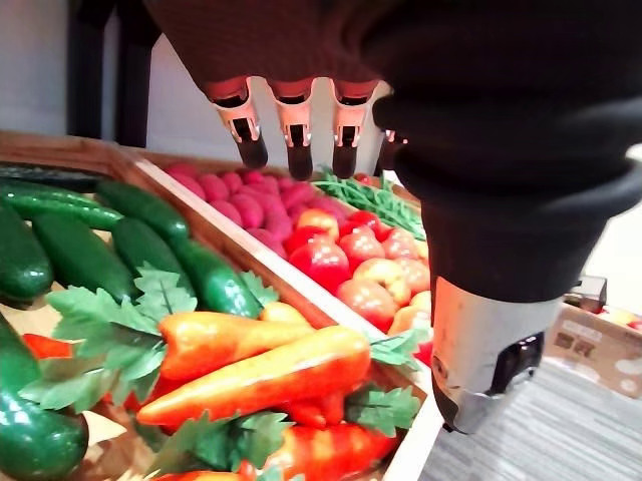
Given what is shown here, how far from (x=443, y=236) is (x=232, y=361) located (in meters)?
0.164

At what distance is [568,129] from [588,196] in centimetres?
1.8

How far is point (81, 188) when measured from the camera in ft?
1.324

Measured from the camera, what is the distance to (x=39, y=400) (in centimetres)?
15.1

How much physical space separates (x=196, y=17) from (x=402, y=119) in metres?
0.053

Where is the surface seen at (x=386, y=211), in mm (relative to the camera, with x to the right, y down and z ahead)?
(130, -85, 677)

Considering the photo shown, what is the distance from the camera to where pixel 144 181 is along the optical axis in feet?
1.402

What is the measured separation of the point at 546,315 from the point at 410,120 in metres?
0.075

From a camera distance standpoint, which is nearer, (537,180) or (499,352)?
(537,180)

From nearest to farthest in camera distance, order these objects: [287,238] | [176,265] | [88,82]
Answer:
[176,265], [287,238], [88,82]

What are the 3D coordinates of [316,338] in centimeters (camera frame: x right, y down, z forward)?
(-0.8, 6.0, 20.6)

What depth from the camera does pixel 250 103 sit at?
133 mm

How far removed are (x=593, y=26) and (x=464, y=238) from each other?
4.6 cm

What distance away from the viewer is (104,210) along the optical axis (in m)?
0.340

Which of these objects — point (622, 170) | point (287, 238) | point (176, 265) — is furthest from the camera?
point (287, 238)

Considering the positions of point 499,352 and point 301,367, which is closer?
point 499,352

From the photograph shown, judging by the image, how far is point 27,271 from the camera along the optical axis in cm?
22.9

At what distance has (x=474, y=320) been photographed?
0.096 m

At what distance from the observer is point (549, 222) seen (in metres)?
0.062

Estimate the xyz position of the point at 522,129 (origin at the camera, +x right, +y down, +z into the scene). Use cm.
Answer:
(3.2, -2.0, 5.1)

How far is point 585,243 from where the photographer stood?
2.87 inches

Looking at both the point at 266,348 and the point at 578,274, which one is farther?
the point at 266,348

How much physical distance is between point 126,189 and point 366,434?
394 millimetres
